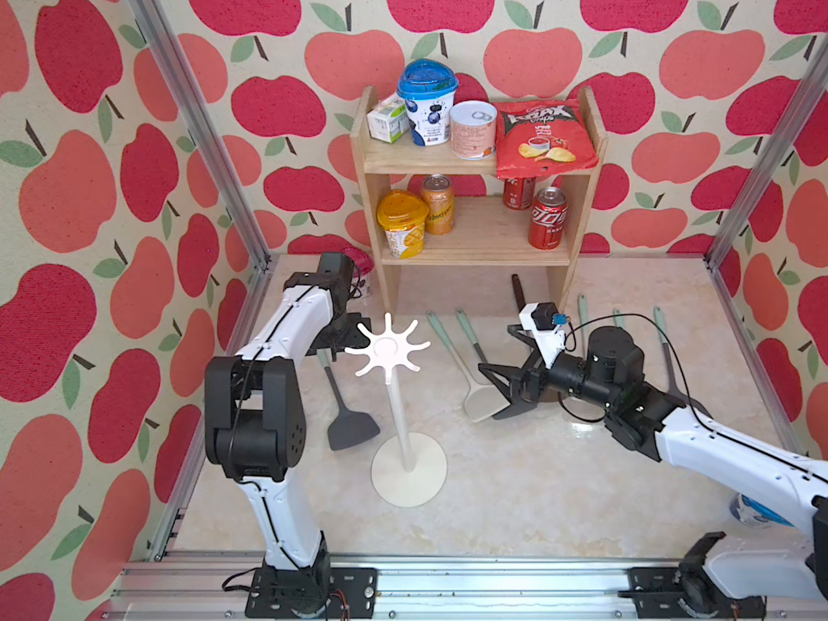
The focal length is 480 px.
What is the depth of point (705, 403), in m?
0.964
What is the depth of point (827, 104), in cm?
89.3
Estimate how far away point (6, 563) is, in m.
0.581
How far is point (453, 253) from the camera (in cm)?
95.0
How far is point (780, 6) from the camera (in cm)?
83.1
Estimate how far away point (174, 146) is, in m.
0.909
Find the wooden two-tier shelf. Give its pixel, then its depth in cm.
(486, 231), 98.8 cm
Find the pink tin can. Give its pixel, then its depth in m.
(472, 122), 0.745 m
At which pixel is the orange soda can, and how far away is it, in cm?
(437, 189), 90.3 cm
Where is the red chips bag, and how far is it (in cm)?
(533, 139), 76.0 cm
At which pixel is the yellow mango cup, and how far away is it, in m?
(402, 213), 0.866 m
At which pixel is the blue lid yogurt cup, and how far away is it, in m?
(428, 87), 0.751 m
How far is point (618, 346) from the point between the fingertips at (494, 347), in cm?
21.4
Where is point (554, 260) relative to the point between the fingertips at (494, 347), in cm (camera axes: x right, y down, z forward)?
13.0, -15.4, 17.1
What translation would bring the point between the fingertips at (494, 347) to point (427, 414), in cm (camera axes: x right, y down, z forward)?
-12.2, 15.6, 19.7
